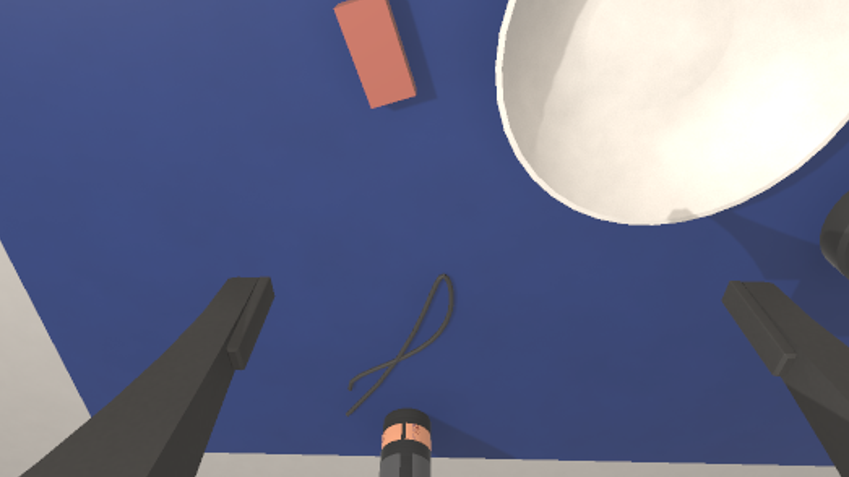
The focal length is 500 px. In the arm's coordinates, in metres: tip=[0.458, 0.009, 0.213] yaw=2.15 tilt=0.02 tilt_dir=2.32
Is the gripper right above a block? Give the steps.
Block: at (375, 47)
Spot straight below the gripper: (452, 36)
Gap right in the image ≈ -0.040 m
Gap up in the image ≈ -0.003 m
Image right, in the arm's axes = (cos(yaw), sin(yaw)) = (cos(2.15), sin(2.15)) = (-0.547, 0.837)
Image up, in the arm's axes = (-sin(yaw), cos(yaw)) = (-0.837, -0.547)
Move = gap right × image right + gap up × image up = -0.040 × (-0.547, 0.837) + (-0.003) × (-0.837, -0.547) = (0.024, -0.032) m
Goal = tip + move = (0.458, 0.009) + (0.024, -0.032) = (0.482, -0.023) m
Distance to move = √(0.024² + (-0.032)²) = 0.040 m
Lined up (within 0.02 m)? 0.040 ≥ 0.02, so no
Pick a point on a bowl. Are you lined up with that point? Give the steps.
Bowl: at (698, 17)
Spot straight below the gripper: (452, 36)
Gap right in the image ≈ 0.127 m
Gap up in the image ≈ 0.010 m
Image right, in the arm's axes = (cos(yaw), sin(yaw)) = (cos(2.15), sin(2.15)) = (-0.547, 0.837)
Image up, in the arm's axes = (-sin(yaw), cos(yaw)) = (-0.837, -0.547)
Move = gap right × image right + gap up × image up = 0.127 × (-0.547, 0.837) + 0.010 × (-0.837, -0.547) = (-0.078, 0.101) m
Goal = tip + move = (0.458, 0.009) + (-0.078, 0.101) = (0.380, 0.110) m
Distance to move = √((-0.078)² + 0.101²) = 0.128 m
Lined up (within 0.02 m)? 0.128 ≥ 0.02, so no
